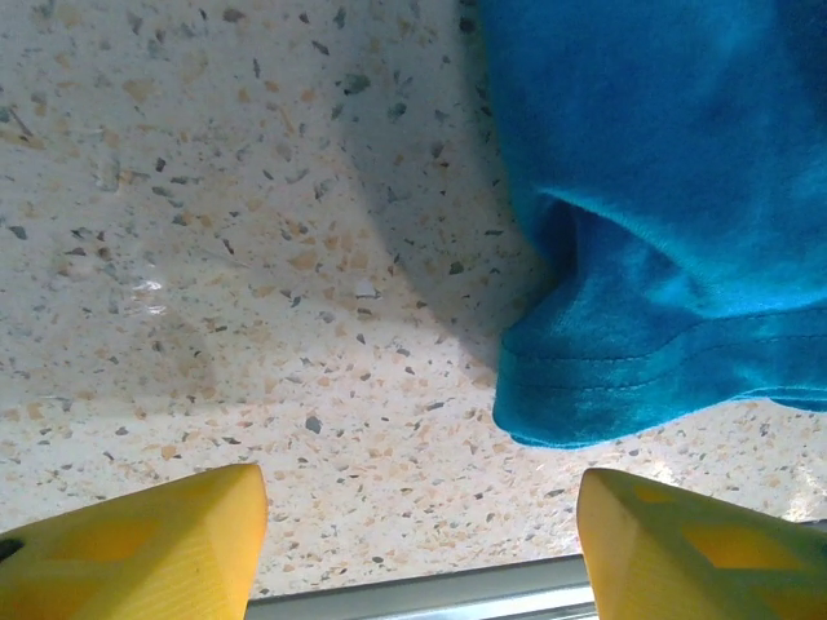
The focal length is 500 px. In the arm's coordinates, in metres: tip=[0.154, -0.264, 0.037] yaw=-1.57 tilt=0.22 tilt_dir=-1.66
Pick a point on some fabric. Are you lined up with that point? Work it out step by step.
Fabric: at (662, 123)
Spot straight below the gripper: (395, 403)
Offset right in the image ≈ 0.043 m
Offset up in the image ≈ 0.063 m
Image right, in the arm's axes = (cos(yaw), sin(yaw)) = (cos(-1.57), sin(-1.57)) = (0.001, -1.000)
Image up, in the arm's axes = (-sin(yaw), cos(yaw)) = (1.000, 0.001)
Move = offset right × image right + offset up × image up = 0.043 × (0.001, -1.000) + 0.063 × (1.000, 0.001) = (0.063, -0.043) m
Target = tip + move = (0.154, -0.264) + (0.063, -0.043) = (0.217, -0.307) m
Length of the move = √(0.063² + (-0.043)²) = 0.076 m
Lined up (within 0.02 m)? 0.076 ≥ 0.02, so no
